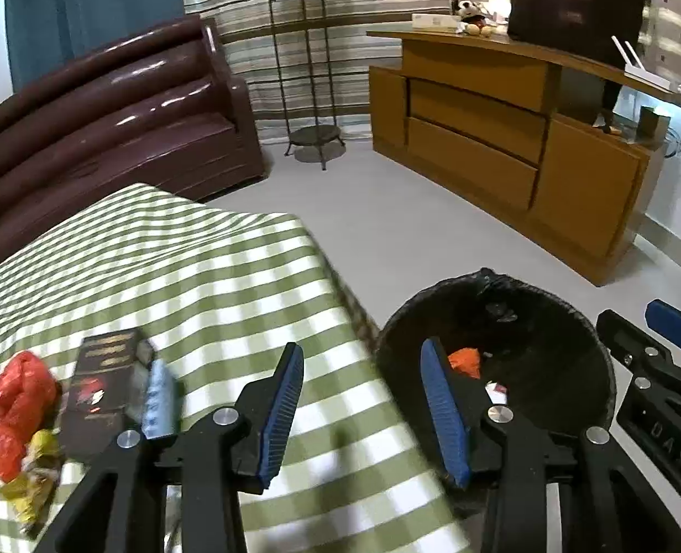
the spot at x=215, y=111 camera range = 164.3 cm
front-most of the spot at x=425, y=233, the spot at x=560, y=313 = the spot at x=560, y=313
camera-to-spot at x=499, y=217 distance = 120.2 cm
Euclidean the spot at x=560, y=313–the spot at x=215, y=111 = 190.1 cm
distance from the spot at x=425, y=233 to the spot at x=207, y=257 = 105.1 cm
